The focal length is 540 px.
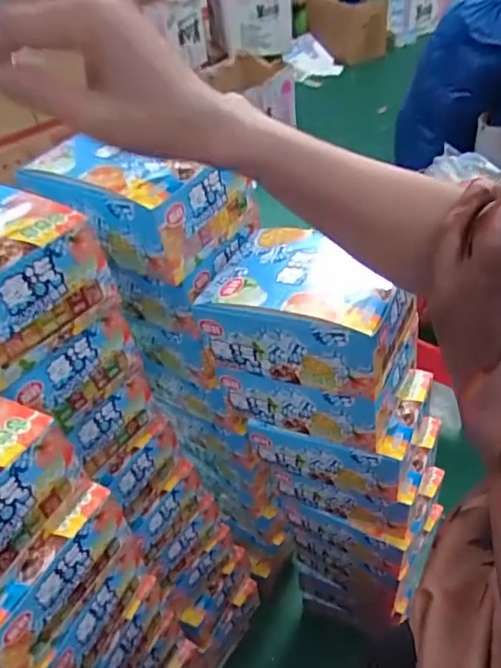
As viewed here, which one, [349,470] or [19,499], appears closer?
[19,499]

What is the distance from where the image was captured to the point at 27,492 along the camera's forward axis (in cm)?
41.0

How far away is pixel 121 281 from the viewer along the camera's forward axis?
0.67 m

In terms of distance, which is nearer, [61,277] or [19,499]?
[19,499]

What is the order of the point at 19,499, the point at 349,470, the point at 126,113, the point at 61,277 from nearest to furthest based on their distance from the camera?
the point at 126,113 < the point at 19,499 < the point at 61,277 < the point at 349,470

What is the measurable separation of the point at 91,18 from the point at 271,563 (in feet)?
3.10

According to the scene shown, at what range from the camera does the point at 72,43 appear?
30.6 centimetres

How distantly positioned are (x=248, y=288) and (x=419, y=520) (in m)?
0.41

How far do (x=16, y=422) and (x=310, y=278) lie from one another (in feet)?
1.00

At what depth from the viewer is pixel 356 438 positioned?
590 millimetres

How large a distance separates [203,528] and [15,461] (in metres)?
0.42

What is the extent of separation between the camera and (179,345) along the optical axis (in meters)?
0.69

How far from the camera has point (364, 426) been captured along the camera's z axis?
0.58 metres

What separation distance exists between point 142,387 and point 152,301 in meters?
0.11

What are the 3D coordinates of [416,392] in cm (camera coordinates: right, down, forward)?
(21.3, 7.9, 66.3)

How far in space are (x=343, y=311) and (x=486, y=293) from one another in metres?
0.21

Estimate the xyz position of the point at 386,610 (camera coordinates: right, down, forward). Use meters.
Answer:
(0.234, 0.479, 0.835)

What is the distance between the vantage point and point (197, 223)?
59.4cm

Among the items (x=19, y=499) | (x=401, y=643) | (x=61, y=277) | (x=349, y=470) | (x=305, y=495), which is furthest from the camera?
(x=401, y=643)

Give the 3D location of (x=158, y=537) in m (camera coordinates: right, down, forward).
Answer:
(-0.118, 0.270, 0.675)

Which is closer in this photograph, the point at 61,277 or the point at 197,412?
the point at 61,277

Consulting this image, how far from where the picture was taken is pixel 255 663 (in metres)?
0.93

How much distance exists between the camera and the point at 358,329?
496 mm
